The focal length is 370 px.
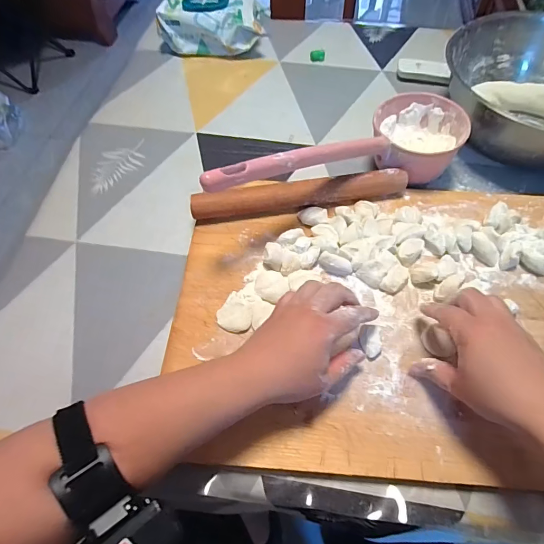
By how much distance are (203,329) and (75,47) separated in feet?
7.29

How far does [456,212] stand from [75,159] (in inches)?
21.35

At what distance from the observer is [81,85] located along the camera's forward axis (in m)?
1.91

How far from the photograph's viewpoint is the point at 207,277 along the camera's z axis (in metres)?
0.43

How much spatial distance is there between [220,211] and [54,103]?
177.6cm

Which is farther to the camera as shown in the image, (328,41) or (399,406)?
(328,41)

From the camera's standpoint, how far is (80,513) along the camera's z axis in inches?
8.97

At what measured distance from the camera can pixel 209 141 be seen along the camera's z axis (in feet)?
1.92

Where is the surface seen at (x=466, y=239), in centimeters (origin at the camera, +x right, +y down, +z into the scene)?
(22.9, -3.8, 43.0)

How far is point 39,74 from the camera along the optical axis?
6.161ft

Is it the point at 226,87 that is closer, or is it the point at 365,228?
the point at 365,228

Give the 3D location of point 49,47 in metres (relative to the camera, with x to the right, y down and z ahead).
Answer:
(-1.129, -1.135, 2.008)

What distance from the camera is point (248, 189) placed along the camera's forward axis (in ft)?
1.47

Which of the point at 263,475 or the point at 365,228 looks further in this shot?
the point at 365,228

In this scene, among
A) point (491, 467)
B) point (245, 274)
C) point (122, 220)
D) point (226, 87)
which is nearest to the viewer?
point (491, 467)

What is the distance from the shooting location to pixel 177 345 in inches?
15.14

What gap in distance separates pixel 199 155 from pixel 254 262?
21.9 cm

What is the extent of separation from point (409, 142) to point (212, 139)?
0.964ft

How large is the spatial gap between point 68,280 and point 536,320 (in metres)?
0.54

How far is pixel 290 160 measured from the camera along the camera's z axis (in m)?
0.39

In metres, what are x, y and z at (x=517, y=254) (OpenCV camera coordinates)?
(0.279, -0.019, 0.412)

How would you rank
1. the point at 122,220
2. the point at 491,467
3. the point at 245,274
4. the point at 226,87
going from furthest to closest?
the point at 226,87, the point at 122,220, the point at 245,274, the point at 491,467

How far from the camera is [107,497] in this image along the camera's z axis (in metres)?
0.24
